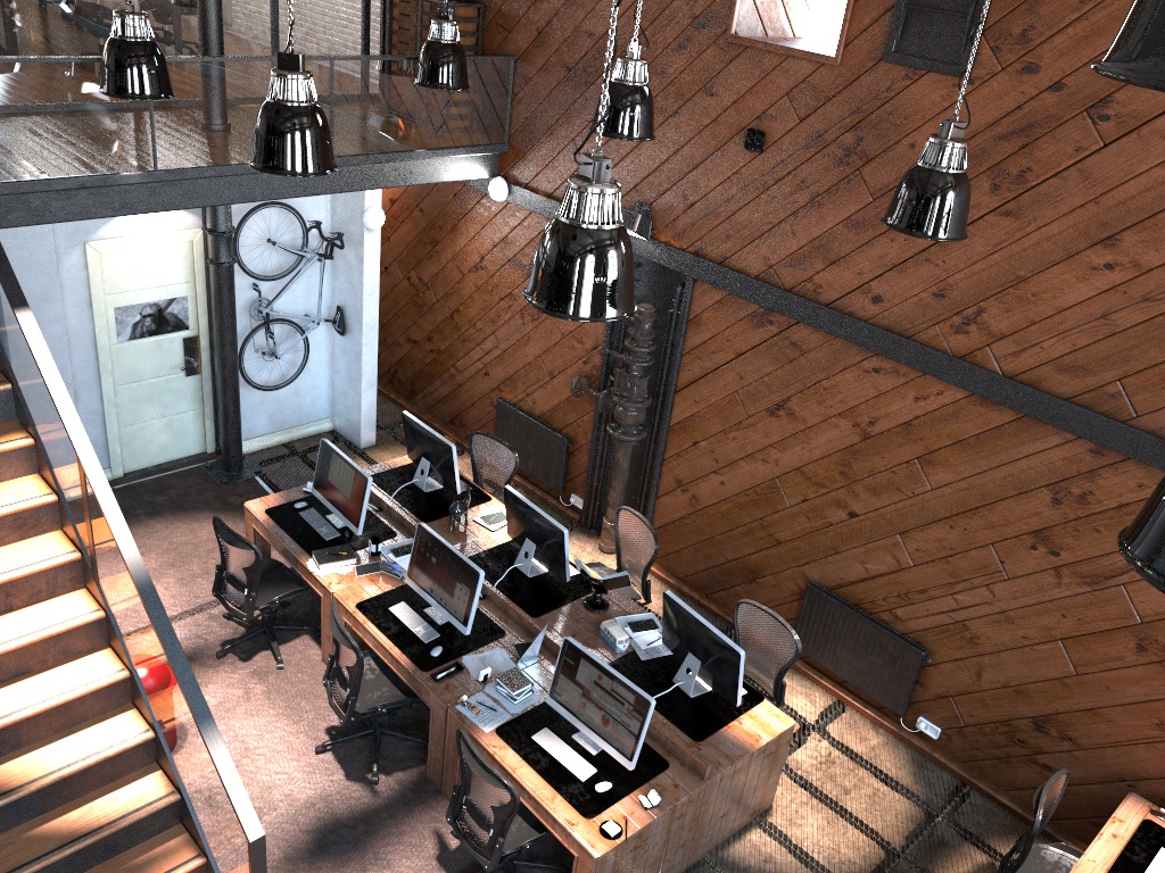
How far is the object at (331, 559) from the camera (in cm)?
731.0
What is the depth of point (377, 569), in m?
7.224
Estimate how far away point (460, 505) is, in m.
7.832
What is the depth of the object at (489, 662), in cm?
656.6
